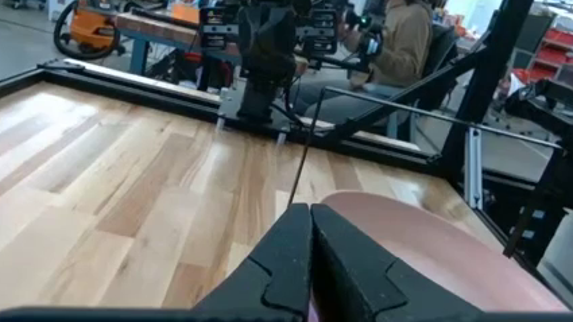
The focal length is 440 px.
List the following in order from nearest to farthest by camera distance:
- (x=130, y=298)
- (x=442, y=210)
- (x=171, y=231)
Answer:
1. (x=130, y=298)
2. (x=171, y=231)
3. (x=442, y=210)

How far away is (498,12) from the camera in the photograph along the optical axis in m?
0.730

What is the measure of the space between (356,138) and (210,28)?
359mm

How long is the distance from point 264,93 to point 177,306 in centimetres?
46.7

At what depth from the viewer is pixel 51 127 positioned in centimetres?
57.6

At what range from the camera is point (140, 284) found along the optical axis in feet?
1.163

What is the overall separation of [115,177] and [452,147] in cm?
56.9

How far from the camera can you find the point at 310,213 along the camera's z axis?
0.323 ft

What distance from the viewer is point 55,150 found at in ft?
1.708

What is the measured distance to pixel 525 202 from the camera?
2.675 feet

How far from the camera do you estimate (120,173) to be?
512 millimetres

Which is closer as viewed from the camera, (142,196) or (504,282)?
(504,282)

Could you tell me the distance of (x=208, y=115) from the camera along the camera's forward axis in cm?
76.4

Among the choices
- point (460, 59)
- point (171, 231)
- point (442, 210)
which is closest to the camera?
point (171, 231)

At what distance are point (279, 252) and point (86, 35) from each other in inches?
181.55

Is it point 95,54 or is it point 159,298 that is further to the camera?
point 95,54

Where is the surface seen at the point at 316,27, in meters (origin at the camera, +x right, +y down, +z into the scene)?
(0.041, -0.187, 0.607)

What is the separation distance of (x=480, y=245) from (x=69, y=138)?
0.497 meters

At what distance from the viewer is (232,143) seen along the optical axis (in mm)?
694

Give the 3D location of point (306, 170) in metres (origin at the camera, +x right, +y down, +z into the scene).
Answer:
(0.030, 0.014, 0.671)

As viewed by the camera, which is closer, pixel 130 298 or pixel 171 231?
pixel 130 298

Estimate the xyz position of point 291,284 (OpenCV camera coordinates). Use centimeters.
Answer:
(0.1, 1.8, 6.5)

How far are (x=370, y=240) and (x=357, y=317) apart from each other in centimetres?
1.8
